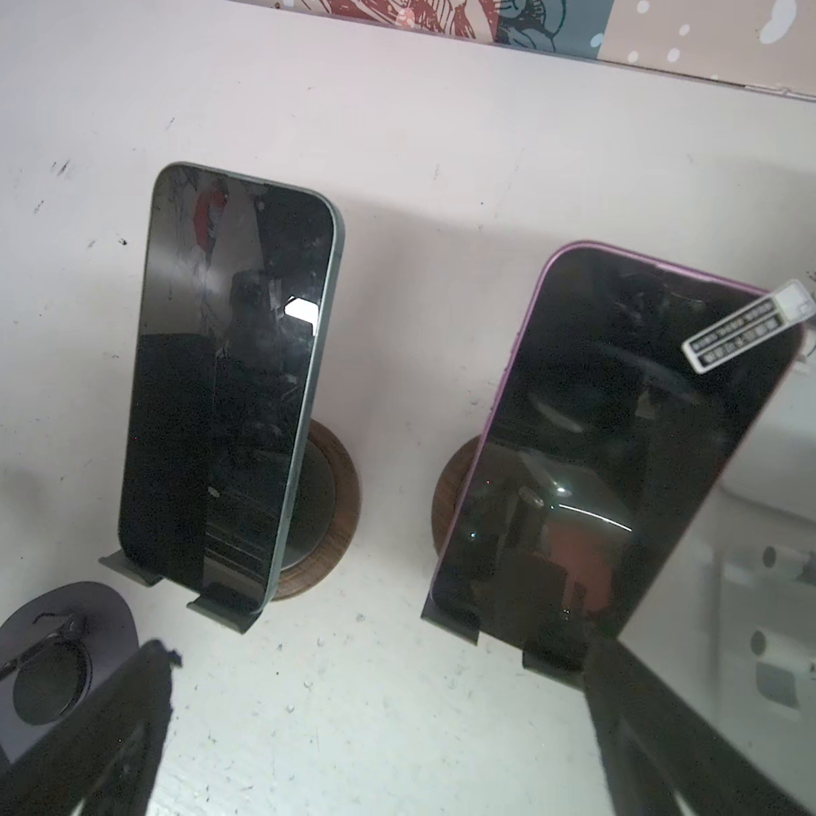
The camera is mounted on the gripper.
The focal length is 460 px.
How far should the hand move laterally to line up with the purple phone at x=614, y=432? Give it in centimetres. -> Looks like 7.5 centimeters to the right.
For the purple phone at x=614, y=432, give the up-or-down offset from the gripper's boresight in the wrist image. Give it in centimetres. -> Offset is 1.4 centimeters up.
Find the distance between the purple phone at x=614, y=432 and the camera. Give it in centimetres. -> Somewhere near 14.5 centimeters.
